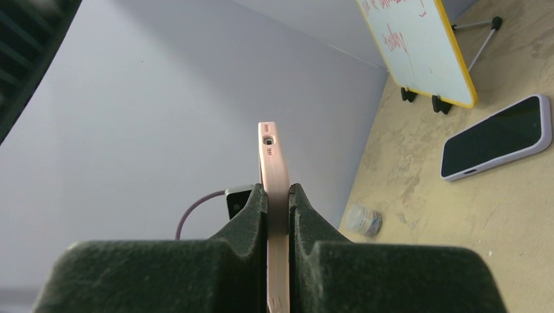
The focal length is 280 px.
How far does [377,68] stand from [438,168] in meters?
0.53

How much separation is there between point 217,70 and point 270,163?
75.9 centimetres

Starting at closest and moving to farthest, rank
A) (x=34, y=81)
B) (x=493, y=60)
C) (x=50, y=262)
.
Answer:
(x=493, y=60) → (x=50, y=262) → (x=34, y=81)

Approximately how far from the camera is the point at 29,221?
704 millimetres

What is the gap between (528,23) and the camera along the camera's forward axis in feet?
1.29

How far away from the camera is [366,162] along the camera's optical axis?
77.2cm

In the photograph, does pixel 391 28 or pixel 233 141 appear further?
pixel 233 141

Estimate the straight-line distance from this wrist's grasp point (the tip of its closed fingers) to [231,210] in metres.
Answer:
0.24

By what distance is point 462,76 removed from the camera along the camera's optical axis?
376 millimetres

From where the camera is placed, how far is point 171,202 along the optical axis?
0.76 meters

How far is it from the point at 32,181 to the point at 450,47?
0.95 metres

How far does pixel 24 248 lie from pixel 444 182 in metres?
0.94

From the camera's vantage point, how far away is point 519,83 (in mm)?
367

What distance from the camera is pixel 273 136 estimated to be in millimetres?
149

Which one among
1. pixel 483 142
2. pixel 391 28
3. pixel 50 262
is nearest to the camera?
pixel 483 142

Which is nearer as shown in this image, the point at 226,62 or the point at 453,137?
the point at 453,137

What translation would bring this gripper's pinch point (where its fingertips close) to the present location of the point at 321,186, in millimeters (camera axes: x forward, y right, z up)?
(671, 115, -57)

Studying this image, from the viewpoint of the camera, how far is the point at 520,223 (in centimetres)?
29.8

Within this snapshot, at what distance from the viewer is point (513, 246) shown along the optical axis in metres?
0.29

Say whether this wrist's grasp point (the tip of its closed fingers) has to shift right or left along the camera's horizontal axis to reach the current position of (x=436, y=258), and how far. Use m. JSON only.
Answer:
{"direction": "right", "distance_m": 0.020}

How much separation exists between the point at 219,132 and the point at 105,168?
0.31m

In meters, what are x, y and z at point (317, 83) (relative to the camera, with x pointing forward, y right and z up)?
(0.861, 0.106, 0.235)

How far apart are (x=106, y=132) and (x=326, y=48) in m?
0.68

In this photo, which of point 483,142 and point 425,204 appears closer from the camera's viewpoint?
point 483,142

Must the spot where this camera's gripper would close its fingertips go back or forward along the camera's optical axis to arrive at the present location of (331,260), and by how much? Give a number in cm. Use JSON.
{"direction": "back", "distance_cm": 11.6}

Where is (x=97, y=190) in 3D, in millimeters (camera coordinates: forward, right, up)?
(734, -484, -77)

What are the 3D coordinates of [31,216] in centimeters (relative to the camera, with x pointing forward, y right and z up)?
(70.5, -63.1, -14.0)
